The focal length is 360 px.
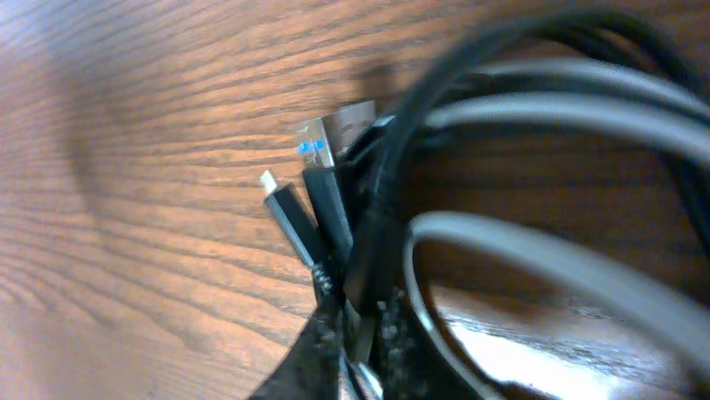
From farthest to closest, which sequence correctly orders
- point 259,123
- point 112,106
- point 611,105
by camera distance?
1. point 112,106
2. point 259,123
3. point 611,105

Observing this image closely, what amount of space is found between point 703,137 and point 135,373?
10.24 inches

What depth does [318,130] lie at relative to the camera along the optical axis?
0.115 meters

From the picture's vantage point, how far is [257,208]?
13.9cm

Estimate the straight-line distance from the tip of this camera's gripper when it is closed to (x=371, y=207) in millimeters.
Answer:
33

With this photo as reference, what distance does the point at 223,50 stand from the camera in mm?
139

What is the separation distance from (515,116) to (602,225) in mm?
33

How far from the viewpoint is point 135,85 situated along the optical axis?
0.170 meters

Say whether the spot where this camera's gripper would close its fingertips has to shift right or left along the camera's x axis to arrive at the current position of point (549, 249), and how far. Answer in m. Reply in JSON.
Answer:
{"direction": "right", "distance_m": 0.050}

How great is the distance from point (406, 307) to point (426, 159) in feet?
0.137

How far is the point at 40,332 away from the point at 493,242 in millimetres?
334

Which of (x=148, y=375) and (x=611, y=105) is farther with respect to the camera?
(x=148, y=375)

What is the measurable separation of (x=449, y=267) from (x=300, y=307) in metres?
0.061

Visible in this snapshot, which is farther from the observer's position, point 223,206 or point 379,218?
point 223,206

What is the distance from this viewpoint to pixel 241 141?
0.140 m

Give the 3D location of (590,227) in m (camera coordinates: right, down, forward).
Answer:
(0.057, 0.007, 0.085)

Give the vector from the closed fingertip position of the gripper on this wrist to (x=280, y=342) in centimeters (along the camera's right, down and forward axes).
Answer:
(-2.8, 2.2, 4.8)

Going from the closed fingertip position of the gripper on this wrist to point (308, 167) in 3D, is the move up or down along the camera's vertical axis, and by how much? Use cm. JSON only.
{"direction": "up", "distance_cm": 4.5}

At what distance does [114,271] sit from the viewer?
0.202 meters

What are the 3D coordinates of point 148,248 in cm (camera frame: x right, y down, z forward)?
(-10.3, 2.5, 18.1)

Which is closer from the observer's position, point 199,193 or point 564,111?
point 564,111

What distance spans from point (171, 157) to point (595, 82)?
6.30 inches

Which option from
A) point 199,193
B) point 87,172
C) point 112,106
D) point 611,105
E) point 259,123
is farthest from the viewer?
point 87,172

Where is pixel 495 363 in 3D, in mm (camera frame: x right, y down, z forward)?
(41, 47, 101)

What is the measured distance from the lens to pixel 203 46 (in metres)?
0.144

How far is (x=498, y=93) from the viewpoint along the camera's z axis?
8.9 centimetres

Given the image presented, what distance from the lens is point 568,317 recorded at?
0.090 m
